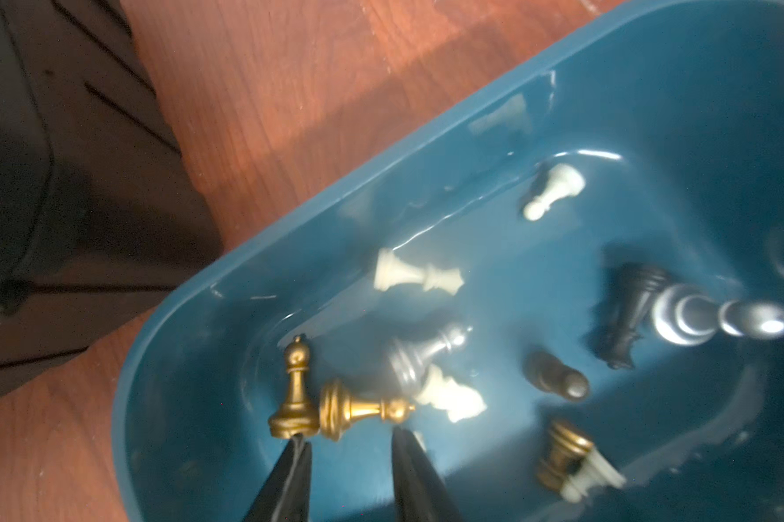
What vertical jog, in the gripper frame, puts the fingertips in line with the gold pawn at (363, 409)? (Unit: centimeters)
Down by 2.9 cm.
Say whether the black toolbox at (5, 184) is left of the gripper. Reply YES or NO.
YES.
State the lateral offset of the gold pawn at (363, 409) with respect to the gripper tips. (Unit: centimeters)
Right by 0.4 cm.
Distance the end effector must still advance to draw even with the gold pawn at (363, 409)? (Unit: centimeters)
~3.3 cm.
